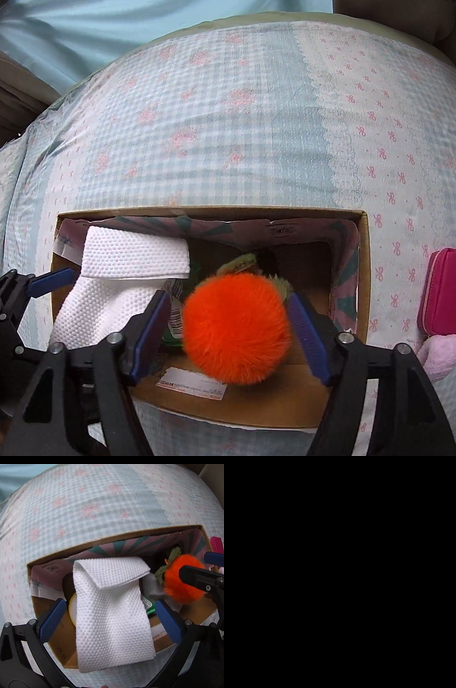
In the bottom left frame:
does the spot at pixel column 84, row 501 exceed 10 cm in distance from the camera Yes.
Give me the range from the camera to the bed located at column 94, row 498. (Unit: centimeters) Estimated at 23.0 cm.
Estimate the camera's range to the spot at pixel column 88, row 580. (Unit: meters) Approximately 0.117 m.
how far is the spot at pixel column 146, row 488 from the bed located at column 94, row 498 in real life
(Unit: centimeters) I get 17.0 cm.
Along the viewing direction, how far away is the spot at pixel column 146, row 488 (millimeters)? That's 236 mm.
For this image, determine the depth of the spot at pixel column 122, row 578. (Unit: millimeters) 124 mm.
